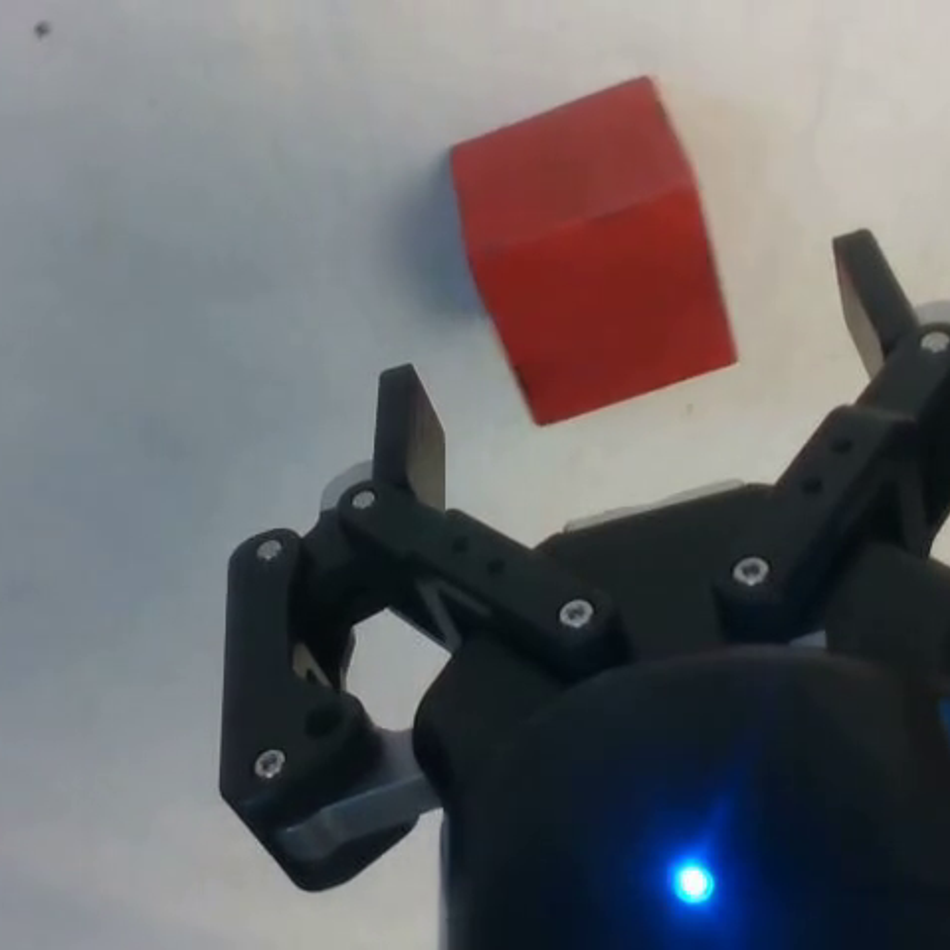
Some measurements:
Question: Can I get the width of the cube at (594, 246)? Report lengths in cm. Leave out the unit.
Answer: 4.8

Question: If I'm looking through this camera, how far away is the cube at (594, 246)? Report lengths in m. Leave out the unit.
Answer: 0.246

